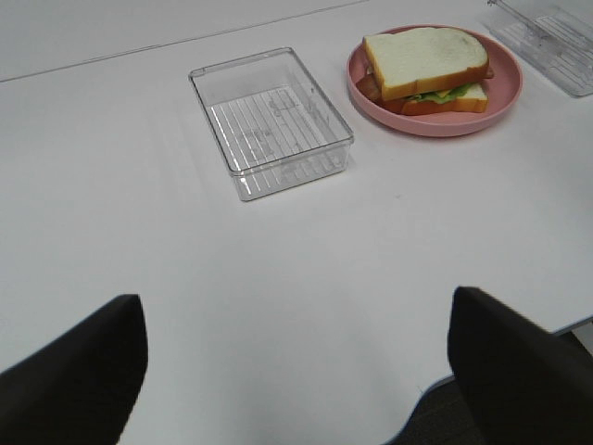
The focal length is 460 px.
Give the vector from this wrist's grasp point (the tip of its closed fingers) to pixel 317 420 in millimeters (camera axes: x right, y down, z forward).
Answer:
(17, 127, 214)

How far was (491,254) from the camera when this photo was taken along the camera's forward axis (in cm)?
42.3

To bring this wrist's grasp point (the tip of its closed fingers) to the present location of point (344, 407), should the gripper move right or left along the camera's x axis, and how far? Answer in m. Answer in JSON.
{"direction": "right", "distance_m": 0.037}

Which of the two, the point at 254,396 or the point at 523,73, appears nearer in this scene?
the point at 254,396

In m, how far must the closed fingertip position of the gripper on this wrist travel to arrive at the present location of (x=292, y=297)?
0.285

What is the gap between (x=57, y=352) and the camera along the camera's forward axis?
87mm

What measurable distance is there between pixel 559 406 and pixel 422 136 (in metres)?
0.479

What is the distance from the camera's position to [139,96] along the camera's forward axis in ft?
1.968

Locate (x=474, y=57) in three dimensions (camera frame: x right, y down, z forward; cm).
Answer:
(21.0, -16.8, 53.8)

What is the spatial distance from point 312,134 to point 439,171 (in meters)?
0.149

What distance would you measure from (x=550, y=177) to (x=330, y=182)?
0.230 meters

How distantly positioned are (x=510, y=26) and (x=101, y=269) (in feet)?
2.094

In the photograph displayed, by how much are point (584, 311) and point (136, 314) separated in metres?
0.394

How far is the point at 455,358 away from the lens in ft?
0.385

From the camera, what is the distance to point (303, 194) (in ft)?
1.576

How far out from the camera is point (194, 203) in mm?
476

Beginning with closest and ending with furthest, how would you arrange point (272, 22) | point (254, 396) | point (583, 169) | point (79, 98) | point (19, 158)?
point (254, 396)
point (583, 169)
point (19, 158)
point (79, 98)
point (272, 22)

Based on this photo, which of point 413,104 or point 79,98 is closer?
point 413,104

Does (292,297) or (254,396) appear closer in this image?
(254,396)

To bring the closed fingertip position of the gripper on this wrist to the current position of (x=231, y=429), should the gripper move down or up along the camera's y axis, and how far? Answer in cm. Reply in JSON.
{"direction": "down", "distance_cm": 13.2}

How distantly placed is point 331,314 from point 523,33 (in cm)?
51.6

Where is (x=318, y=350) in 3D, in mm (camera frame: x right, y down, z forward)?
(19, 119, 368)

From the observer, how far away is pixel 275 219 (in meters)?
0.459

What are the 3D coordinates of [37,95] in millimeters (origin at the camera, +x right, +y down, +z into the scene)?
(-339, -141, 609)

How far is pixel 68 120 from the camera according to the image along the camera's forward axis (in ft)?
1.876

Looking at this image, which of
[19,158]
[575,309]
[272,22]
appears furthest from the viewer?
[272,22]

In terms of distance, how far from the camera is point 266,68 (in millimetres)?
578
